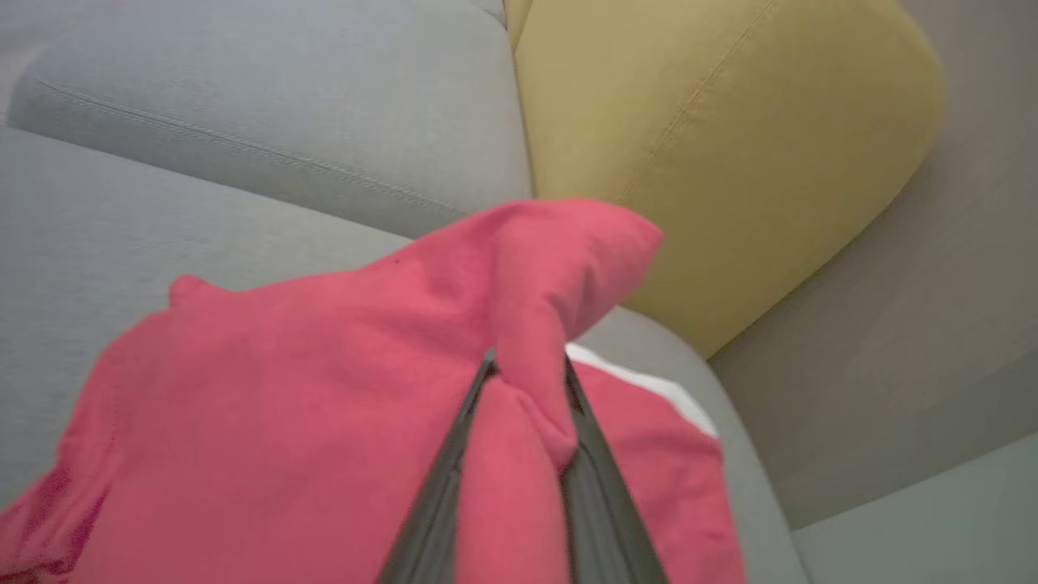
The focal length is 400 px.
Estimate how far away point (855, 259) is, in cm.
44.7
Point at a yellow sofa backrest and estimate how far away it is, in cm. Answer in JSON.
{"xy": [736, 116], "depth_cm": 34.5}
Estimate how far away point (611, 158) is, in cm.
42.3
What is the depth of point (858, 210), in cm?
41.2
